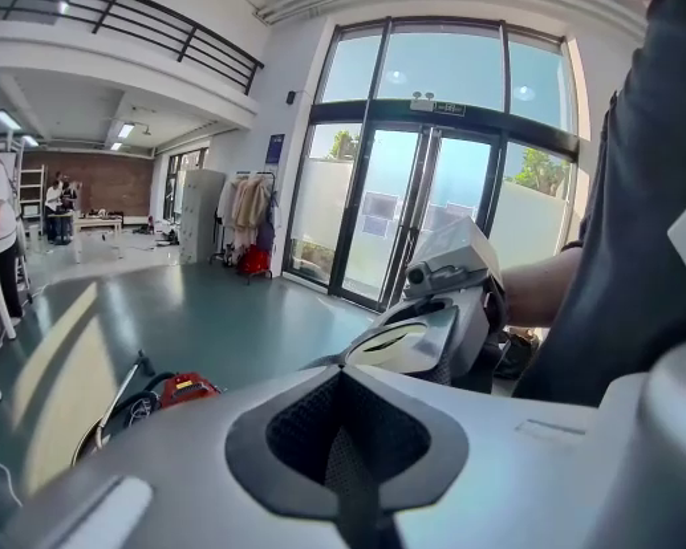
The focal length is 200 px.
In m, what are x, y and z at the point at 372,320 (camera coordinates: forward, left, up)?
(2.390, -0.354, -0.558)

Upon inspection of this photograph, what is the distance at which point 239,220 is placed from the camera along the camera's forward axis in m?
2.340

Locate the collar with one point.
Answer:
(397, 346)

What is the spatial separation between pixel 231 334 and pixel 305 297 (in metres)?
1.166

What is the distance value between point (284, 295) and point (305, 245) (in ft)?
2.748

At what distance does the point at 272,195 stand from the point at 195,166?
12.162 feet

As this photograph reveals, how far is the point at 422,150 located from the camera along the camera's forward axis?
2007 mm

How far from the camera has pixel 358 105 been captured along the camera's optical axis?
2.153m

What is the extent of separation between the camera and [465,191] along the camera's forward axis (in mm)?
1932

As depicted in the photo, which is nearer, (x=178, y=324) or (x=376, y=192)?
(x=178, y=324)

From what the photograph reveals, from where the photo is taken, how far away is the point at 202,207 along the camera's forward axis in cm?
292.5

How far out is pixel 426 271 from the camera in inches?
7.76

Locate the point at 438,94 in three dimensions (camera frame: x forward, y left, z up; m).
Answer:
(1.728, -1.125, 2.100)

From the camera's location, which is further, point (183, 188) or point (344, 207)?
point (183, 188)

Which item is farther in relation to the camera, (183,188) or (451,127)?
(183,188)

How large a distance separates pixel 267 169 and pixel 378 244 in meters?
1.973

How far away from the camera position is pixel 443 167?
198.0 centimetres

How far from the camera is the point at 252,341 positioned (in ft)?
5.168
